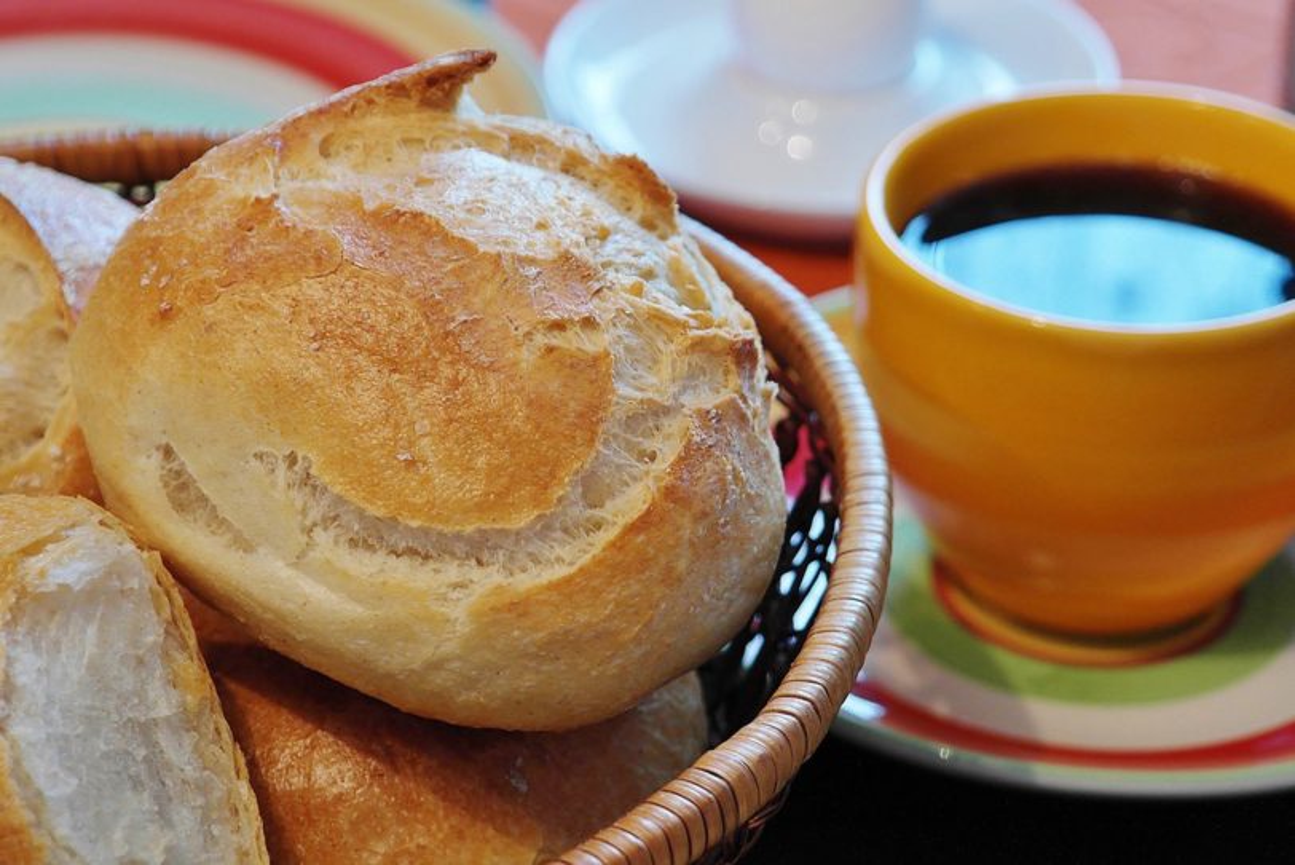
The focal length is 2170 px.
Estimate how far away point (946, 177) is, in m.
0.393
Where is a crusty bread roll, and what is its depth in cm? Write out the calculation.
Position in the image: (440, 406)
Edge pixels: (134, 229), (761, 592)
Span in the image = sqrt((761 - 134)**2 + (592 - 229)**2) = 724 px
Real span ~ 10.0 cm
Distance = focal length * real span / span in the image = 2170 * 10.0 / 724 = 30.0 cm
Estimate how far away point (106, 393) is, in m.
0.307
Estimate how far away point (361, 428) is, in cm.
29.2
